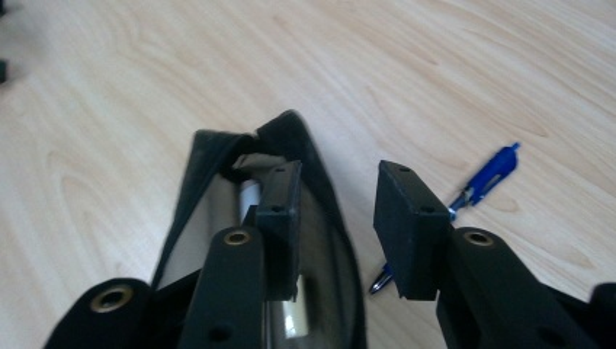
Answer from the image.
How far is point 494,15 from the blue pen seen at 483,178? Answer in a sentence.

The real-world distance between point 494,15 and the blue pen seen at 483,178 is approximately 167 mm.

camera to the blue pen seen at 483,178 longer than camera to point 34,156? Return a boolean.

False

Checking: how far is point 346,29 from my camera right now? Answer in a sentence.

The range from the camera to point 346,29 is 283 mm.

Estimate the distance between the camera and point 565,137. Answer in a sentence.

The depth of point 565,137 is 229 mm.

i need the depth for point 494,15
Answer in a sentence.

Point 494,15 lies at roughly 279 mm from the camera.

